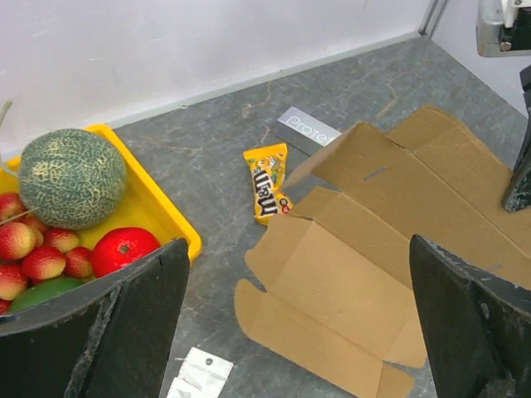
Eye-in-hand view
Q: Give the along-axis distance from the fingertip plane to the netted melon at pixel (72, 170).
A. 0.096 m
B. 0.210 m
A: B. 0.210 m
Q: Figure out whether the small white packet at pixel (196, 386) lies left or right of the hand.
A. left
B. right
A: A. left
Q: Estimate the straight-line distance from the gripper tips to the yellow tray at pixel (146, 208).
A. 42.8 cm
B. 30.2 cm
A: A. 42.8 cm
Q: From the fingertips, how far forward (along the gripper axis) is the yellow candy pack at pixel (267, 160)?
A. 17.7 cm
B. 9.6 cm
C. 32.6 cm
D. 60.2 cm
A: C. 32.6 cm
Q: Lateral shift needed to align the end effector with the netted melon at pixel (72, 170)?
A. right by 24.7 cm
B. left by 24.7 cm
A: B. left by 24.7 cm
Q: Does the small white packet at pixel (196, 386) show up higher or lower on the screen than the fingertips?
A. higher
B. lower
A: B. lower
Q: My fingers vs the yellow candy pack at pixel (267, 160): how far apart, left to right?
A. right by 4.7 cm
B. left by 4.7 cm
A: B. left by 4.7 cm
